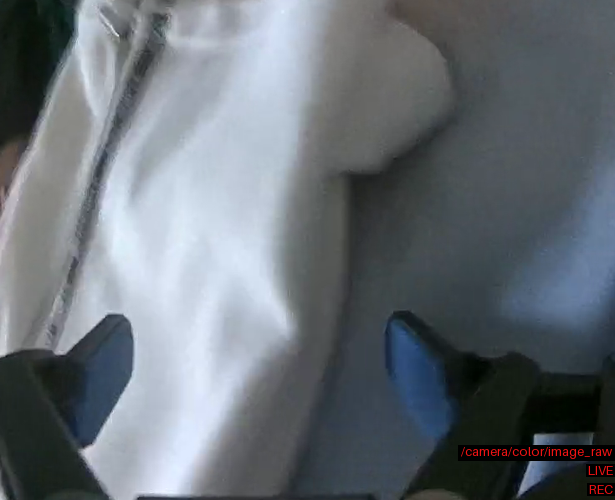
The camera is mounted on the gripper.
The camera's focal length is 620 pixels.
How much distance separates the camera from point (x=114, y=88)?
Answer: 27 centimeters
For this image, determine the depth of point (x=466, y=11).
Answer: 18 centimeters
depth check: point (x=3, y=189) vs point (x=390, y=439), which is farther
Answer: Point (x=3, y=189)
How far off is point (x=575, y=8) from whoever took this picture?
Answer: 15 centimeters
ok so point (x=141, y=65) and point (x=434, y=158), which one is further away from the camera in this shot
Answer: Point (x=141, y=65)
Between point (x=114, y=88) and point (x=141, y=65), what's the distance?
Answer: 2 centimeters
